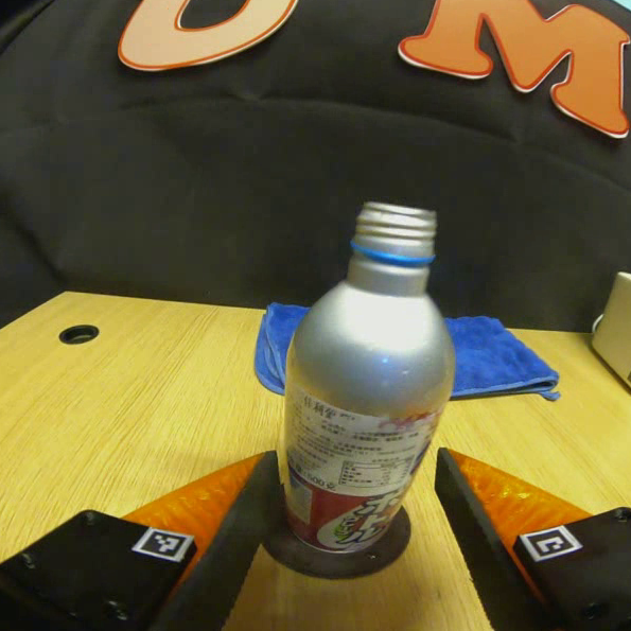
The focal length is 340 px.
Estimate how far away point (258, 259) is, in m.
0.382
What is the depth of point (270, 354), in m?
0.307
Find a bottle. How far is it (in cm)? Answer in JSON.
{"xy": [371, 350], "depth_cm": 8.6}
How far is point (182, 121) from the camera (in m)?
0.282
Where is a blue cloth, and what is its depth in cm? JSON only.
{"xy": [498, 368], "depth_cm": 33.1}
